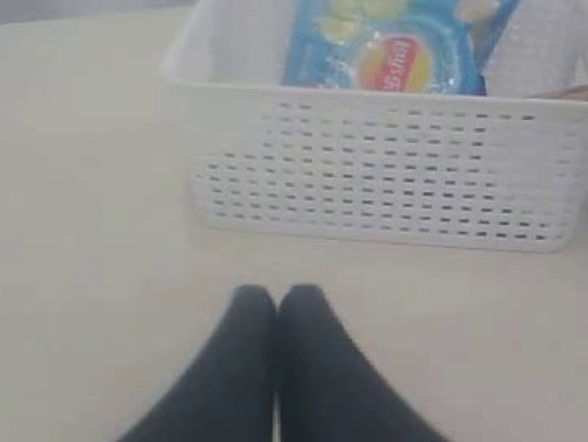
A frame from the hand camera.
Could you tell me how far apart the chip bag located at (393,33) and the basket located at (383,173) really are in cm? Tell me briefly.
9.8 cm or so.
The spot at (574,377) from the spot at (583,258), distance in cm? Tell me briefly.
~7.9 cm
what is distance of the spot at (71,270) to the camera
Answer in cm. Tell me briefly.
Depth: 41.5 cm.
Roughly how far is the spot at (445,92) from the spot at (71,270) in the actual scene in cm? Tell me briefly.
21.5 cm or so.
Not the pixel distance, the real one: how far is the spot at (219,390) from the spot at (230,193) in cm? Tell me briefly.
It's about 33.6 cm.
